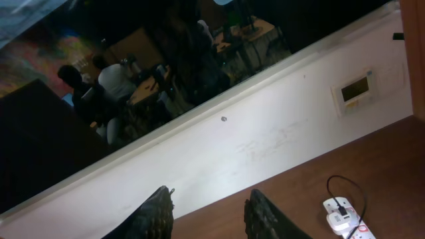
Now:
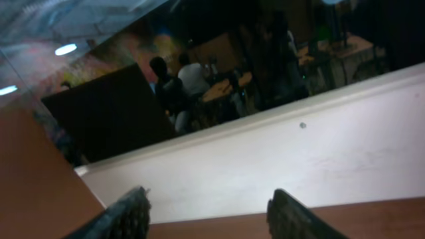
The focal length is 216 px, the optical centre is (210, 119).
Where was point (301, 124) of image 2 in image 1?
[222, 118]
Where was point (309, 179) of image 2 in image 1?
[240, 164]
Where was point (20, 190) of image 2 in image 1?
out of view
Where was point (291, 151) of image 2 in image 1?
[220, 143]
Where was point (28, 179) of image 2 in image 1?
out of view
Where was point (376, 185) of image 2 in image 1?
[292, 154]
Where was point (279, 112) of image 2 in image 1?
[201, 110]
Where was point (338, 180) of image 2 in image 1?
[264, 158]
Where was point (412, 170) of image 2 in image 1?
[314, 135]
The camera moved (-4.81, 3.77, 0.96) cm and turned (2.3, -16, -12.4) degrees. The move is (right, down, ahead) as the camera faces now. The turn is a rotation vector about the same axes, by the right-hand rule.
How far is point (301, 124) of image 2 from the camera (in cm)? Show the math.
In image 1: (222, 118)
Lens distortion: small
Without the rotation = (222, 118) rotated by (-2.3, 16, 12.4) degrees = (284, 136)
Shift in x = 284 - 301 = -17 px
Pixels from centre = 284 - 210 = 74 px
Depth = (focal length × move right - pixels from centre × move ahead) / shift = (216 × (-4.81) - 74 × 0.96) / (-17) = (-1038.96 - 71.04) / (-17) = -1110 / (-17) = 65.3 cm
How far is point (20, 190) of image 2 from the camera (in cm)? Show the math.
In image 1: out of view, so can't triangulate
Depth by eye ≈ 85.6 cm
